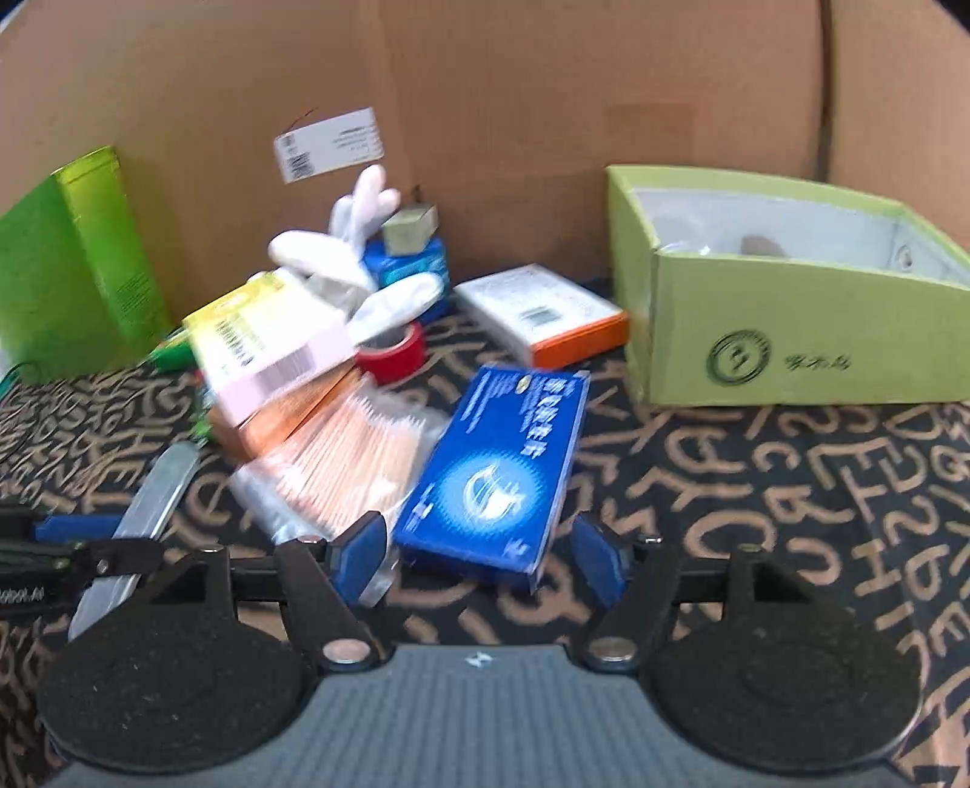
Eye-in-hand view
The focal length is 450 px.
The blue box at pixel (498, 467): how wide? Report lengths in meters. about 0.059 meters
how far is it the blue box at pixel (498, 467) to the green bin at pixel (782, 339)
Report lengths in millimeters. about 151 millimeters
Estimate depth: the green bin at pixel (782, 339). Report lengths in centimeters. about 18.0 centimeters
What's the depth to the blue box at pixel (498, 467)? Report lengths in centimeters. about 18.1 centimeters
